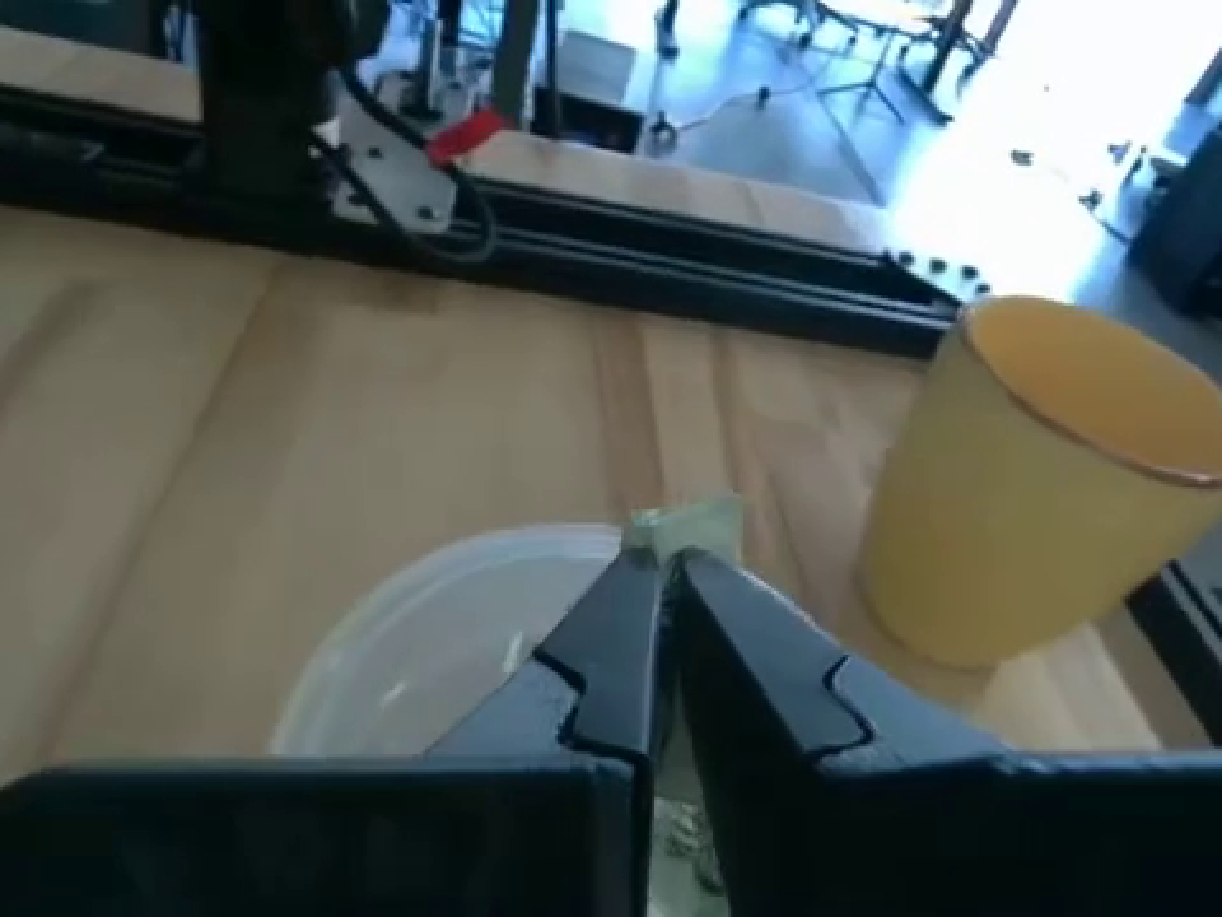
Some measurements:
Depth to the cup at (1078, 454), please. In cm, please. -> 20.4 centimeters.
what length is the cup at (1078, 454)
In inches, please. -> 4.7 inches.
